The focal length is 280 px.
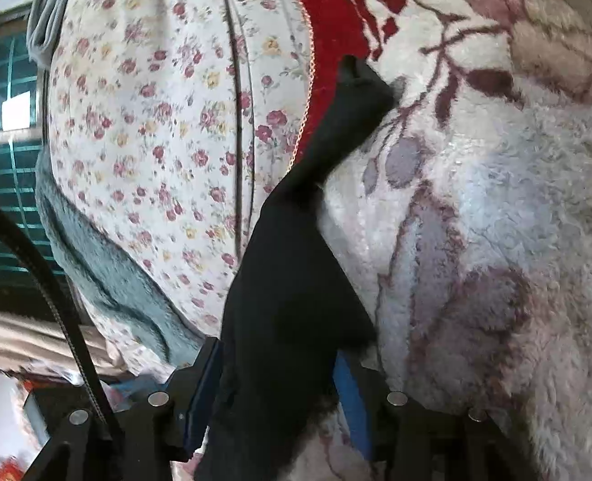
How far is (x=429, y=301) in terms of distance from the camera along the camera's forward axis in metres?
0.093

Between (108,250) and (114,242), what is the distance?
2.2cm

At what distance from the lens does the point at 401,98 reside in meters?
0.138

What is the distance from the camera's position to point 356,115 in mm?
158

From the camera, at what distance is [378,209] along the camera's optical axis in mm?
141

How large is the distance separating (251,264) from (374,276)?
0.234 ft

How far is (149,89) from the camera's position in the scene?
1.212ft

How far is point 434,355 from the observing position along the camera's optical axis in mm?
84

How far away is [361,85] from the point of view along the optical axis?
0.152m

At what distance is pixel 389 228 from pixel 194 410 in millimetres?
111

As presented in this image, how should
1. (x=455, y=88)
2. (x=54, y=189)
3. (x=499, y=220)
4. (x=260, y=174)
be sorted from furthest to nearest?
(x=54, y=189)
(x=260, y=174)
(x=455, y=88)
(x=499, y=220)

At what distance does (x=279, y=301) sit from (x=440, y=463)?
0.104m

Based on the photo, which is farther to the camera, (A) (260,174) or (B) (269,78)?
(A) (260,174)

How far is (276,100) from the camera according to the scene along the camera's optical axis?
32.4 cm

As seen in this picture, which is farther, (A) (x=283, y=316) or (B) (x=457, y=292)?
(A) (x=283, y=316)

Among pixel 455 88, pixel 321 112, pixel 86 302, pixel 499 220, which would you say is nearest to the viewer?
pixel 499 220

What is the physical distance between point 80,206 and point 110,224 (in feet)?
0.306

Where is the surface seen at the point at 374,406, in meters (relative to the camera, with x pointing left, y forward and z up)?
(-0.025, 0.073, -0.050)

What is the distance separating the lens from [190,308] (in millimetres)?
567

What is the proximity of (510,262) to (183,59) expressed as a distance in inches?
17.77

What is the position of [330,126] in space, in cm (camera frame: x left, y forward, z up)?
(-2.3, 17.1, 7.4)

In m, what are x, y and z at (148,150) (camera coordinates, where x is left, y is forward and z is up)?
(0.254, 0.425, 0.166)

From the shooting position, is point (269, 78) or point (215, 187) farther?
point (215, 187)
